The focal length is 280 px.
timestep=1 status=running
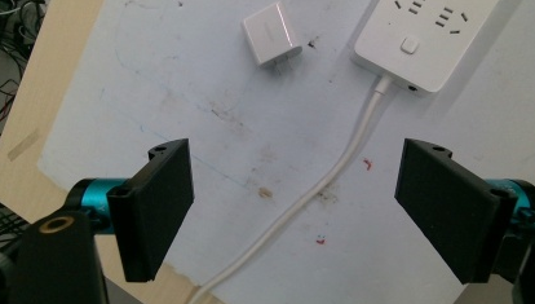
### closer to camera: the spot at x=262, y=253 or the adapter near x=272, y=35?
the adapter near x=272, y=35

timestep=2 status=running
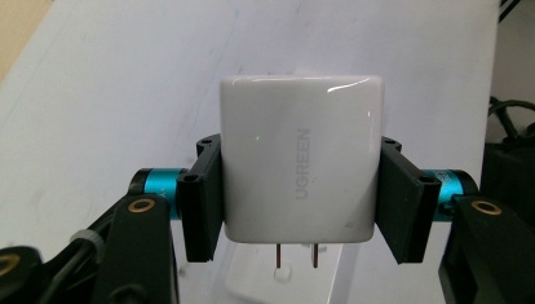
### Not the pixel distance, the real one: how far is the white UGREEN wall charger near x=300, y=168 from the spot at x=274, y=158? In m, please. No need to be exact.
0.01 m

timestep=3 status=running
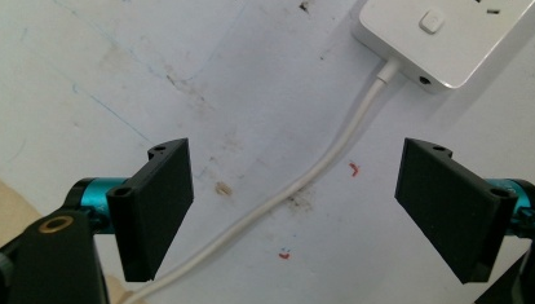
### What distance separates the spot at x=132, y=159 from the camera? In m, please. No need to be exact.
0.26 m

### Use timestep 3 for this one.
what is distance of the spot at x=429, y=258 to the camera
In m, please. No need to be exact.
0.23 m

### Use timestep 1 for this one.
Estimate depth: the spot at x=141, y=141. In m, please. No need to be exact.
0.34 m

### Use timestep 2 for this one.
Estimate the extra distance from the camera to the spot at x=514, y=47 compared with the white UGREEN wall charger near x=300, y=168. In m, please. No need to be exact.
0.99 m

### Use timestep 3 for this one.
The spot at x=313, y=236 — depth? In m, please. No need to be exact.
0.24 m

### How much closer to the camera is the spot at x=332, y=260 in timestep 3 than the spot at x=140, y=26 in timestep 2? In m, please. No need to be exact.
0.07 m

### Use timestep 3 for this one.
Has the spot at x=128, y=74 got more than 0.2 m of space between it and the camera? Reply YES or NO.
YES

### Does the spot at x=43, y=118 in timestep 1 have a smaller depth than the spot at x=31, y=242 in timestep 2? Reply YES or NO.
NO

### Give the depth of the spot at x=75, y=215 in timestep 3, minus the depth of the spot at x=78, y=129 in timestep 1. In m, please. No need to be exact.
-0.29 m

